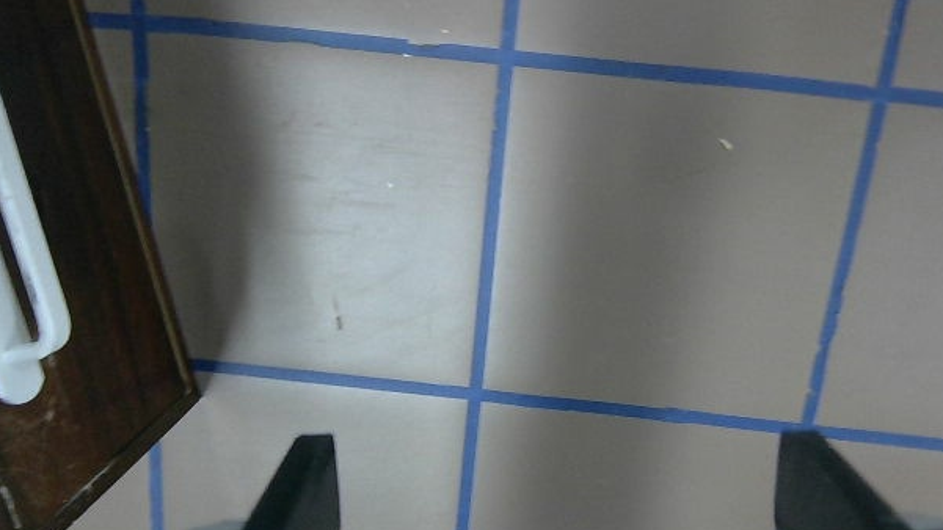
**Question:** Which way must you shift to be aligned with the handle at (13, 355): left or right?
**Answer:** left

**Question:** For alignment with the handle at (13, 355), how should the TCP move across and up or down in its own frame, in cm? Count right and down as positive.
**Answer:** -24.9, 3.9

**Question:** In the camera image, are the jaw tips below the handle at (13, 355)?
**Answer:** yes

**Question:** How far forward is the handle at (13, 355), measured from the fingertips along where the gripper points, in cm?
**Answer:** 18.1

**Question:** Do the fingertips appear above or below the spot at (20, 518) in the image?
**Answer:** above

